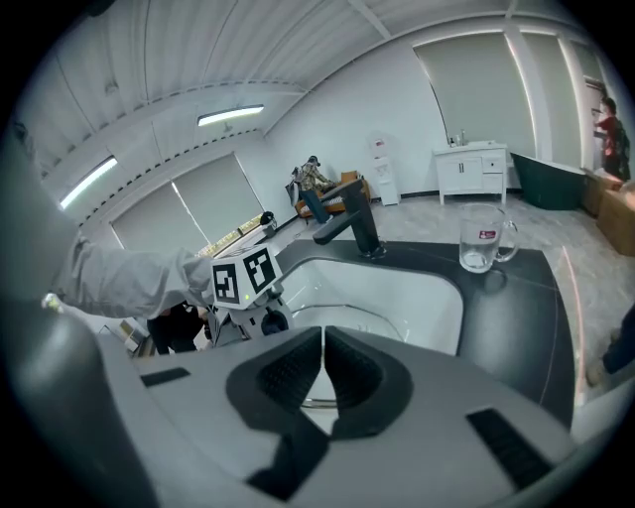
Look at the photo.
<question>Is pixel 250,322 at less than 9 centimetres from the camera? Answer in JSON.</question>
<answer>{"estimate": false}</answer>
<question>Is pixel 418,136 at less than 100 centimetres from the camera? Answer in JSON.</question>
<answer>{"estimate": false}</answer>
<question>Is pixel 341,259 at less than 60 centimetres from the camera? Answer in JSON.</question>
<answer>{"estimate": true}</answer>
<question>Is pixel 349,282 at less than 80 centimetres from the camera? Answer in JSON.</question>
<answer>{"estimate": true}</answer>
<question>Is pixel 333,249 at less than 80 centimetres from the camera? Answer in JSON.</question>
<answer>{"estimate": true}</answer>
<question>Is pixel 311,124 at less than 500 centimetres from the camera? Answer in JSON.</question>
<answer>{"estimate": true}</answer>
